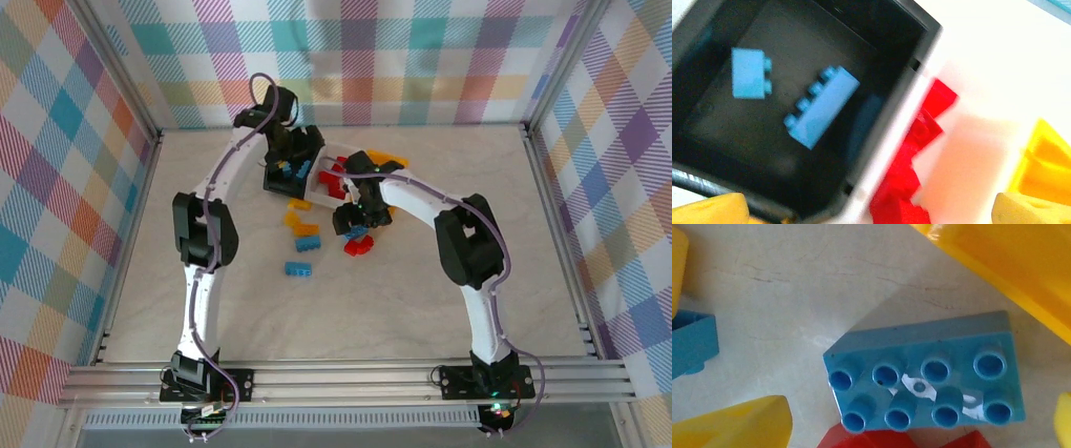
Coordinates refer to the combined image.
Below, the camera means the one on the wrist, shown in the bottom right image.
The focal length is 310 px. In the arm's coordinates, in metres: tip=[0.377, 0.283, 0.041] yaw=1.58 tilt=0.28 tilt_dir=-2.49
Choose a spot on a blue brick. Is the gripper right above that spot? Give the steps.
Blue brick: at (924, 380)
Going straight down, the gripper lands at: (924, 399)
Error right in the picture ≈ -0.001 m
Error up in the picture ≈ 0.006 m
Picture right, in the arm's axes = (cos(yaw), sin(yaw)) = (cos(1.58), sin(1.58)) = (-0.009, 1.000)
Picture up, in the arm's axes = (-sin(yaw), cos(yaw)) = (-1.000, -0.009)
Move = error right * picture right + error up * picture up = -0.001 * (-0.009, 1.000) + 0.006 * (-1.000, -0.009) = (-0.006, -0.001) m
Goal = tip + move = (0.377, 0.283) + (-0.006, -0.001) = (0.371, 0.282) m
Distance to move = sqrt((-0.006)^2 + (-0.001)^2) = 0.006 m
Lined up (within 0.02 m)? 0.006 < 0.02, so yes
